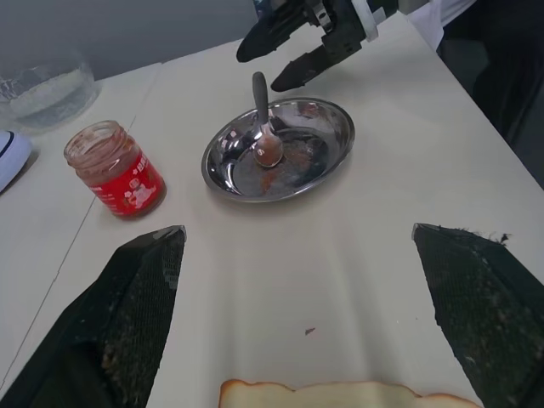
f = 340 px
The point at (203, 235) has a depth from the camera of 0.29 m.
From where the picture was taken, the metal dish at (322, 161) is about 0.30 m away.
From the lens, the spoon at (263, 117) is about 0.33 m away.
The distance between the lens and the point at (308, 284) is 0.23 m.
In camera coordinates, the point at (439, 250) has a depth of 0.09 m.
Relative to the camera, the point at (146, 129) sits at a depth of 0.46 m.
